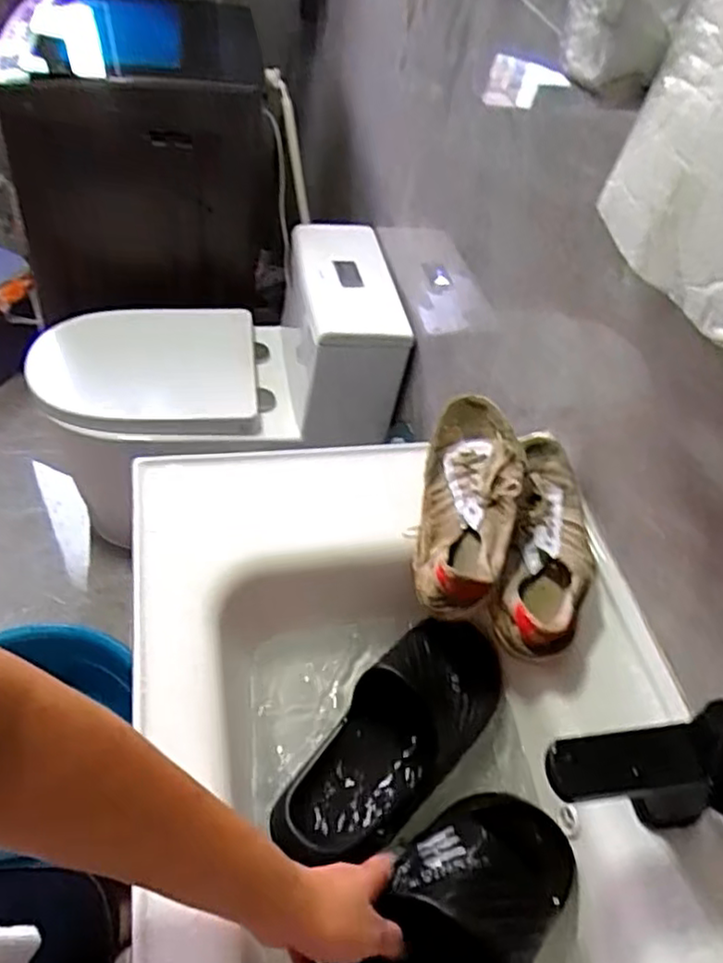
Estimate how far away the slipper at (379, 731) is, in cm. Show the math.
Opposite edges: (479, 630), (294, 860)
Real span parallel to the image plane ≈ 25.7 cm
Span in the image = √((479 − 294)² + (860 − 630)²) = 295 px
Focal length ≈ 670 px
Depth = focal length × real span ÷ span in the image = 670 × 25.7 ÷ 295 = 58.4 cm
